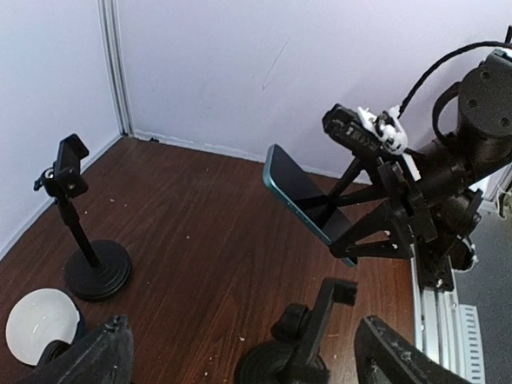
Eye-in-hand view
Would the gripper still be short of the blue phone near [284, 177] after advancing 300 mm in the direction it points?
no

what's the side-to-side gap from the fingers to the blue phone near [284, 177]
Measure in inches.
1.5 in to the right

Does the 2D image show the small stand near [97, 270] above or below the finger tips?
above

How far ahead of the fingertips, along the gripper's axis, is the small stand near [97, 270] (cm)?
approx. 24.3 cm

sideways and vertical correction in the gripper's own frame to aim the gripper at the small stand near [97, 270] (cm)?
22.2 cm to the left and 19.7 cm down

